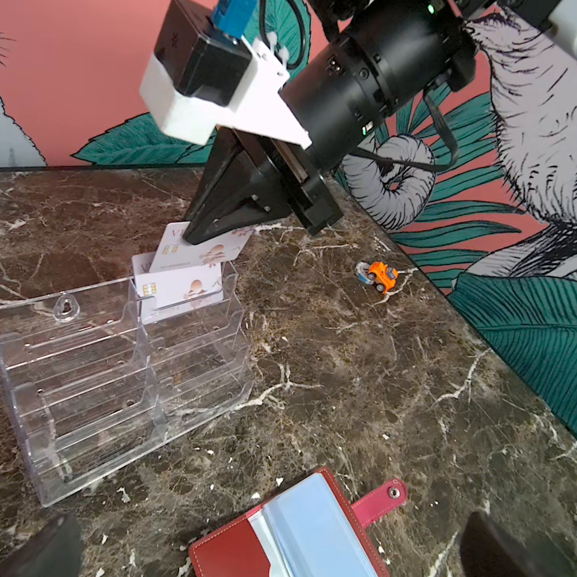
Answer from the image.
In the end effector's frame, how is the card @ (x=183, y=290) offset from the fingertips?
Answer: 7.6 centimetres to the left, then 5.3 centimetres down, then 25.9 centimetres forward
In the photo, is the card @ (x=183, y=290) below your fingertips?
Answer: no
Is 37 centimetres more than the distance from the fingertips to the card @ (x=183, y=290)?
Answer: yes
